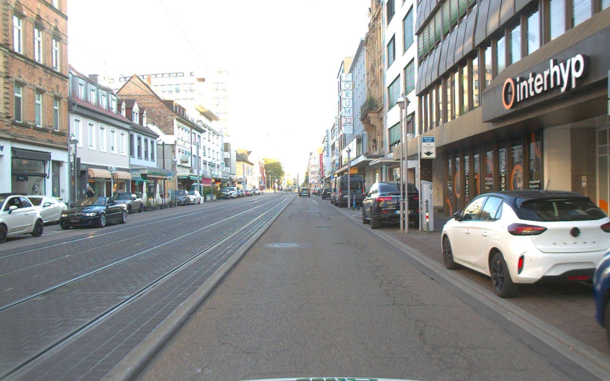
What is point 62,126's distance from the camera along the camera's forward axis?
114 feet

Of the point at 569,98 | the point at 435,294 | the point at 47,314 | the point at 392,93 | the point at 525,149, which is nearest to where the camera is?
the point at 47,314

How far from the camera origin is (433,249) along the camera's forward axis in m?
12.7

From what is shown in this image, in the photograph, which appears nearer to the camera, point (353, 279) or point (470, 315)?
point (470, 315)

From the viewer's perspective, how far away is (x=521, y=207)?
7.01m

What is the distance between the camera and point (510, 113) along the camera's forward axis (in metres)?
12.8

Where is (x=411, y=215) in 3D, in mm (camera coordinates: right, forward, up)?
(3675, 18614, -953)

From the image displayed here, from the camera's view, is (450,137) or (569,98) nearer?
(569,98)

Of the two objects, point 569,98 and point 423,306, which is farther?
point 569,98

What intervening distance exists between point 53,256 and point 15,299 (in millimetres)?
5119

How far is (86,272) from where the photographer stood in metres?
9.34

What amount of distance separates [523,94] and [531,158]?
777 centimetres

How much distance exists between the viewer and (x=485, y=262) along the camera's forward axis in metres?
7.89

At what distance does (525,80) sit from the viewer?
11770 mm

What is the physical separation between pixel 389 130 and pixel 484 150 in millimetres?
21500

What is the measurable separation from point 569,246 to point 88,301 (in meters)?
6.40

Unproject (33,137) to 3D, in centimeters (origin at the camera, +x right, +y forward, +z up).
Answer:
(-1669, 3092, 286)

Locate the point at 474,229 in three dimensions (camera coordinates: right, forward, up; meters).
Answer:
(2.70, 8.43, -0.66)

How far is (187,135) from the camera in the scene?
72516mm

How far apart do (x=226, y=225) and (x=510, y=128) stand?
11.3 metres

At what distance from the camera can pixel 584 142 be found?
14552mm

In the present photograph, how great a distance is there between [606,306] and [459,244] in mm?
4507

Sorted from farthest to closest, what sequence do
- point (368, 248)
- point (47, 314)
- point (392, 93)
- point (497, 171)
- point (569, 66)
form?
1. point (392, 93)
2. point (497, 171)
3. point (368, 248)
4. point (569, 66)
5. point (47, 314)
